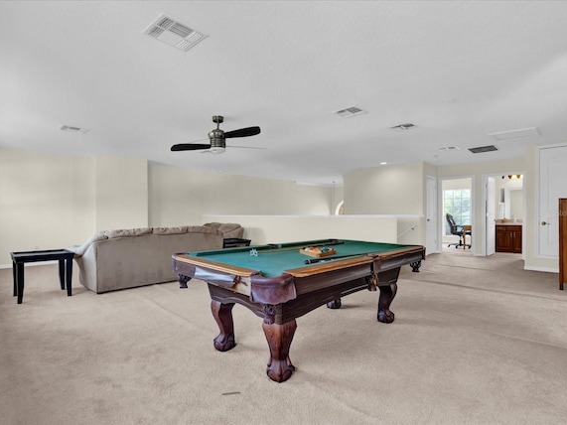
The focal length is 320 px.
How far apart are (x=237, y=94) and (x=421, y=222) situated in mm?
5097

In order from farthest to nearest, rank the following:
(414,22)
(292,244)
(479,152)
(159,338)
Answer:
1. (479,152)
2. (292,244)
3. (159,338)
4. (414,22)

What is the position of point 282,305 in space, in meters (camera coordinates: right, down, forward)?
(-0.01, 0.56, 1.90)

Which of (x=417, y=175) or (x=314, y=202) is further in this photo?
(x=314, y=202)

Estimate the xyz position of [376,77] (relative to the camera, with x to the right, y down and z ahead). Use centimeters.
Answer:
(89, -129, 306)

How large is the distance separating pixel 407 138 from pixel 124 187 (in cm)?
582

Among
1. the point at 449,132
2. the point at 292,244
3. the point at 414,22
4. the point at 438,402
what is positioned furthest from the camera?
the point at 449,132

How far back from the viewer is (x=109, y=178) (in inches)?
262

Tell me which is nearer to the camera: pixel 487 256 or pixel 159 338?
pixel 159 338

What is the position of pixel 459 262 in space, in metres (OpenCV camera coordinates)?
(3.63, 1.04, 6.68)

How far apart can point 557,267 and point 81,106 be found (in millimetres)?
7828

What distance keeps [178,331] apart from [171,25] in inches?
95.3

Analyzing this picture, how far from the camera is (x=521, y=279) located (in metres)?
5.04

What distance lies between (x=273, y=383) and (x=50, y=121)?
4.63 metres

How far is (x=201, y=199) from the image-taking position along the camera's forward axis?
8.85m

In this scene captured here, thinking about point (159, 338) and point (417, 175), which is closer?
point (159, 338)

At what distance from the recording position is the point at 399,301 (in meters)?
3.72

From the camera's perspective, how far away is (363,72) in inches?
116

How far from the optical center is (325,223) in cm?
604

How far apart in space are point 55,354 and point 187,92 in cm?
267

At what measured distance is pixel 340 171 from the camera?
30.0 feet

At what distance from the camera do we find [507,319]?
3.14 metres

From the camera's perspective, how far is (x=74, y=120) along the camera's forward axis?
14.1 feet
